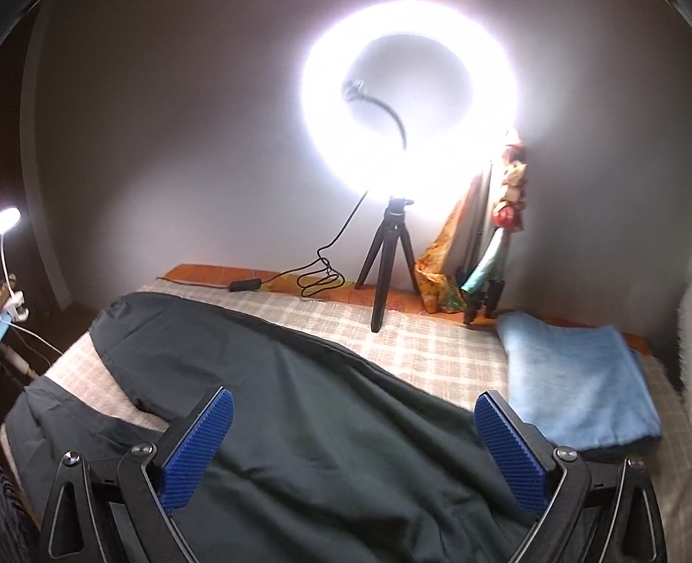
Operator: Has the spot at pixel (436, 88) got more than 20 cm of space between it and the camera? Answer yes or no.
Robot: Yes.
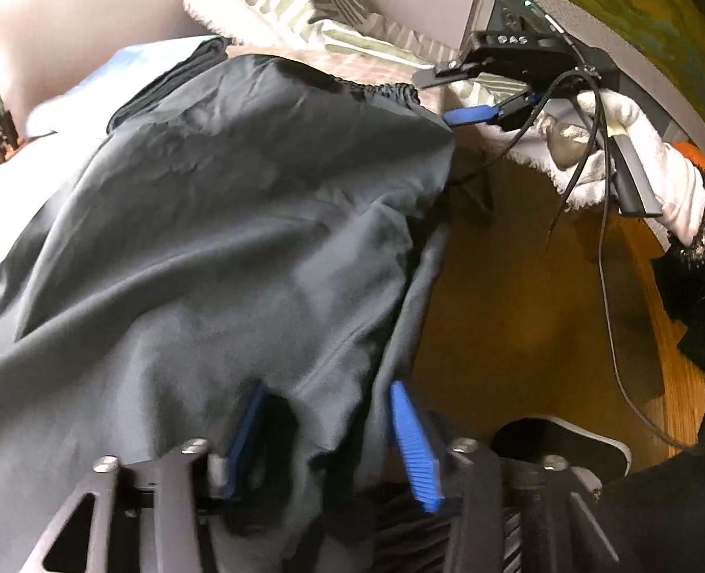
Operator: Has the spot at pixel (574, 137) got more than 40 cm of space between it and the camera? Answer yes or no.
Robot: No.
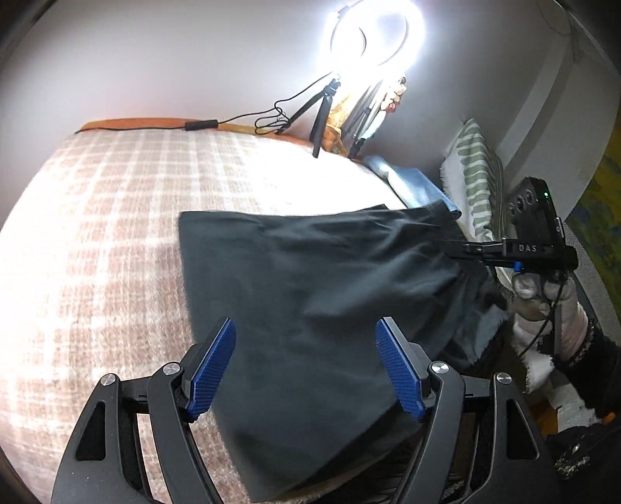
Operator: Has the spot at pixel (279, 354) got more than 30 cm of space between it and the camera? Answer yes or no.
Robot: No.
